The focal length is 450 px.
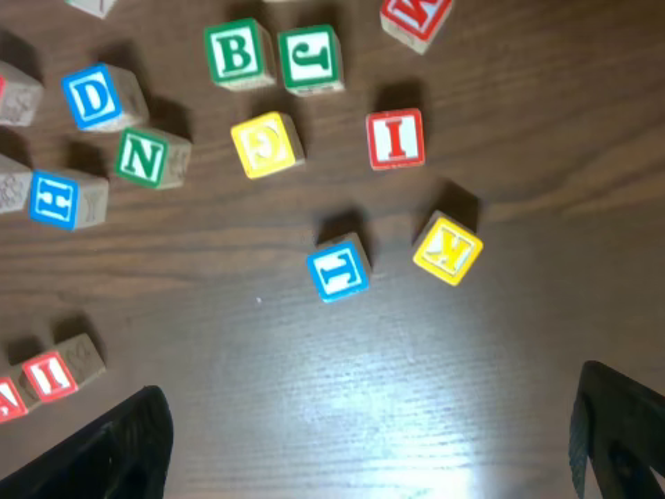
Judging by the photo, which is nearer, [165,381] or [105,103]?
[105,103]

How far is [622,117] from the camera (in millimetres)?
254

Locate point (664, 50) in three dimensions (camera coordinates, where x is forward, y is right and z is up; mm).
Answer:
(244, 190, 114)

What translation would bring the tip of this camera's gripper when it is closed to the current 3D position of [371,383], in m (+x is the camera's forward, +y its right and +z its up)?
(0.218, 0.023, -0.059)

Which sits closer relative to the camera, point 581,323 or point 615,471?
point 615,471

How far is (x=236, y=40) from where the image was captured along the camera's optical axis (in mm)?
248

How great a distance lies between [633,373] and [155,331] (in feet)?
1.08

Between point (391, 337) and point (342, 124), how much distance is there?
14.3cm

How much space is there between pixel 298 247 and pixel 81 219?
0.14 metres

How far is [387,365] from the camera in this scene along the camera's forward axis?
12.13 inches

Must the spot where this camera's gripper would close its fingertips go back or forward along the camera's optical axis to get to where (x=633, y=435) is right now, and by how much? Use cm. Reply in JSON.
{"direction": "back", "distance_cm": 2.2}

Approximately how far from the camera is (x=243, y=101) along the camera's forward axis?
28.4 centimetres

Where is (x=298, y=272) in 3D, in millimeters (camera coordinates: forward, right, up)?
(303, -22, -15)

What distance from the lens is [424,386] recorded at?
0.31 m

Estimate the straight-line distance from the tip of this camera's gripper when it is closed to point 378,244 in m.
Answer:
0.20

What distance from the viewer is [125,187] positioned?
1.009 ft

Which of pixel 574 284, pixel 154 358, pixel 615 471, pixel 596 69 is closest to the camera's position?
pixel 615 471

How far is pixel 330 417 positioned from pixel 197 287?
0.431ft

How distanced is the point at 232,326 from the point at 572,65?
0.27 metres

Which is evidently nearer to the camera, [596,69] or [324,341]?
[596,69]

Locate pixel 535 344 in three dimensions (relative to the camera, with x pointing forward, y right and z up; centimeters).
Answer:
(29.0, 13.5, -6.3)

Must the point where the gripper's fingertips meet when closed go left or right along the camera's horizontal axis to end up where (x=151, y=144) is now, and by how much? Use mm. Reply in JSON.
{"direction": "left", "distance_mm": 110}

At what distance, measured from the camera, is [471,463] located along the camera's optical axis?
315 mm

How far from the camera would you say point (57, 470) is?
0.07m

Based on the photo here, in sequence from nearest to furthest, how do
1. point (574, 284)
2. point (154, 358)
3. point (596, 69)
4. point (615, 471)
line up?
point (615, 471) < point (596, 69) < point (574, 284) < point (154, 358)

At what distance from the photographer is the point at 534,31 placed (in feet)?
0.82

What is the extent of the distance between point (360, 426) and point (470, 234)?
16.2 cm
